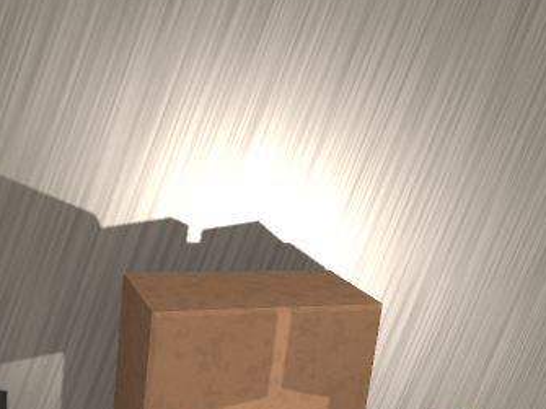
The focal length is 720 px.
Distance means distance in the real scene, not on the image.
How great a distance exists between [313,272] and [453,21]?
0.211ft

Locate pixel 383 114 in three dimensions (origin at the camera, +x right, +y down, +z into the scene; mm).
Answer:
(24, -20, 165)

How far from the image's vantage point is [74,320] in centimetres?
14.5

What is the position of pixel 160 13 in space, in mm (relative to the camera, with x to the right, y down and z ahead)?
(-22, -37, 138)

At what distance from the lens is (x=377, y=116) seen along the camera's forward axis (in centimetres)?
16.4

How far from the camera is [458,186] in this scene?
17.9cm

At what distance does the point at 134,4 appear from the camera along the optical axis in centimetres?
13.5

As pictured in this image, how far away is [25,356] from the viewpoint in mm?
142

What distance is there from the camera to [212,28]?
14.3 centimetres

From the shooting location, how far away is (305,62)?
154mm

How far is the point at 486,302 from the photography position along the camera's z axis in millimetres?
191
